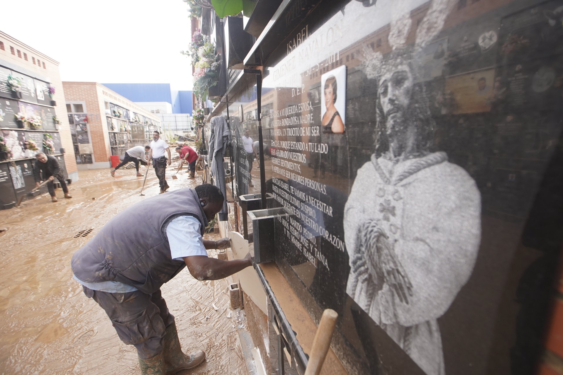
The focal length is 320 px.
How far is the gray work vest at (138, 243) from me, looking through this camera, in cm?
about 149.5 cm
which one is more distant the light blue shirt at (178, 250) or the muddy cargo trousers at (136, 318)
the muddy cargo trousers
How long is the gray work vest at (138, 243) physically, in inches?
about 26.5 in
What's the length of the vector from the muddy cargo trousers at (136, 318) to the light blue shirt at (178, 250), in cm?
about 56.8 cm
